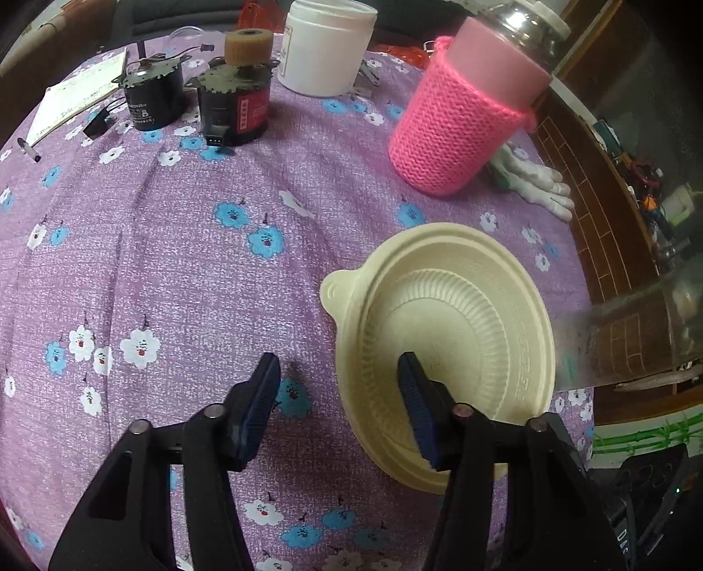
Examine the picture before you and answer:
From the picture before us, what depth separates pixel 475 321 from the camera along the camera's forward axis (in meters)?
0.173

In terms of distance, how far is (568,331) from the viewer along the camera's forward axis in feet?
0.530

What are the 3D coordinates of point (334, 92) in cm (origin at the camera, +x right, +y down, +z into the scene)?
(-0.4, -19.9, 22.5)

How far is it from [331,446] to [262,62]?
0.801 feet

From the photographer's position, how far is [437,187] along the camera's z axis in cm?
19.5

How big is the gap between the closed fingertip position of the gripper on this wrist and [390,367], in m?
0.040

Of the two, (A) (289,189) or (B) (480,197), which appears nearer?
(A) (289,189)

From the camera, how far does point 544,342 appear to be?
136 mm

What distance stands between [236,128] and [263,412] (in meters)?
0.186

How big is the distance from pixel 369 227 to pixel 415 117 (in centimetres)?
9.0

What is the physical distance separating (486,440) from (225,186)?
195 millimetres

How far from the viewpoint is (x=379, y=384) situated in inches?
5.80

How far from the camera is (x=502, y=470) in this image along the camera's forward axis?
98mm

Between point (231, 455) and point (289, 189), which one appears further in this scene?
point (289, 189)

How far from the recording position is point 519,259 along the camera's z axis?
207mm

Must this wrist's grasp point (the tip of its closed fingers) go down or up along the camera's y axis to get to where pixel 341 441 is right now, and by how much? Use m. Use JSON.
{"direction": "down", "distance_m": 0.049}

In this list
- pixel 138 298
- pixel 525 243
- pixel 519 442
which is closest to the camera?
pixel 519 442

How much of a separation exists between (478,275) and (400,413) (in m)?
0.100

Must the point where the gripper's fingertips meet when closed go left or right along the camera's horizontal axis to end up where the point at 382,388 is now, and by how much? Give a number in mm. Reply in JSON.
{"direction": "right", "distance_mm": 25}

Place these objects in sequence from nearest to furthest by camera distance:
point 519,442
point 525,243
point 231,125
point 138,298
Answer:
point 519,442 < point 138,298 < point 231,125 < point 525,243

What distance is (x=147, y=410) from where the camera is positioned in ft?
0.359

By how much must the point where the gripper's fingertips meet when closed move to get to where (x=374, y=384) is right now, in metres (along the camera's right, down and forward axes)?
(0.021, 0.019, 0.015)

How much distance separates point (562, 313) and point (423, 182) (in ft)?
0.594

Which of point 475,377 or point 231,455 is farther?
point 475,377

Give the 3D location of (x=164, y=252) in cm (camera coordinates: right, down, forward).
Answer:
(-10.5, -2.2, 14.0)

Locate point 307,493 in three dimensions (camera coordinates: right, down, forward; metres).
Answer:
(-0.017, 0.113, 0.116)

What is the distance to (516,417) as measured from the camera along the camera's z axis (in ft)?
0.419
